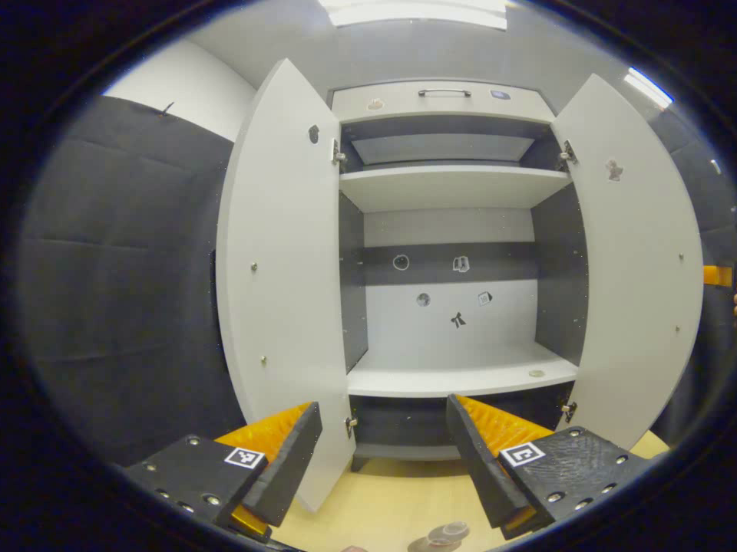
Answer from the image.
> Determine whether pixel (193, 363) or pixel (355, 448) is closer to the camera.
pixel (355, 448)
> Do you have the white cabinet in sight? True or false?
true
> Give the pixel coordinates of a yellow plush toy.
not visible
